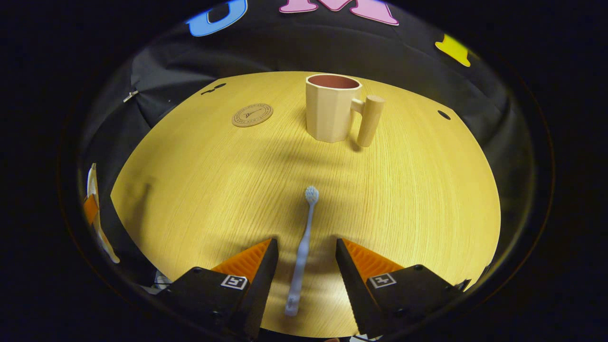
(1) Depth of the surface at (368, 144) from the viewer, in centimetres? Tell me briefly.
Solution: The camera sees the surface at (368, 144) at a depth of 19.3 cm.
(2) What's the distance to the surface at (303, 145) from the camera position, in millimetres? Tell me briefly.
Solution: Measured from the camera, the surface at (303, 145) is 228 mm away.
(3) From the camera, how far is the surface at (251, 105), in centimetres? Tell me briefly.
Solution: From where the picture was taken, the surface at (251, 105) is about 31.5 cm away.
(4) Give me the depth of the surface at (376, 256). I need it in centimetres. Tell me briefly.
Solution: Along the camera's viewing axis, the surface at (376, 256) is 9.7 cm out.
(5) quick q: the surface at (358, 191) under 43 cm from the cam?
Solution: Yes
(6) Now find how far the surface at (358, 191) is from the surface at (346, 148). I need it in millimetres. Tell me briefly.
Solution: Measured point to point, the surface at (346, 148) and the surface at (358, 191) are 80 mm apart.
